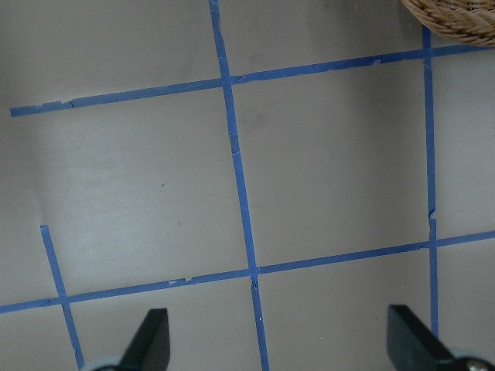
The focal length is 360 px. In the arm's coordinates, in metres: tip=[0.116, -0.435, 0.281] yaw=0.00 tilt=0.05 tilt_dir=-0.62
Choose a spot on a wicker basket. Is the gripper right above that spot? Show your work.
Wicker basket: pixel (462, 21)
Going straight down, the gripper lands at: (249, 199)
Error right in the image ≈ 0.219 m
Error up in the image ≈ 0.187 m
Image right, in the arm's axes = (cos(yaw), sin(yaw)) = (cos(0.00), sin(0.00)) = (1.000, 0.000)
Image up, in the arm's axes = (-sin(yaw), cos(yaw)) = (0.000, 1.000)
Move = error right × image right + error up × image up = 0.219 × (1.000, 0.000) + 0.187 × (0.000, 1.000) = (0.219, 0.187) m
Goal = tip + move = (0.116, -0.435) + (0.219, 0.187) = (0.335, -0.248) m
Length of the move = √(0.219² + 0.187²) = 0.288 m
Lined up (within 0.02 m)? 0.288 ≥ 0.02, so no
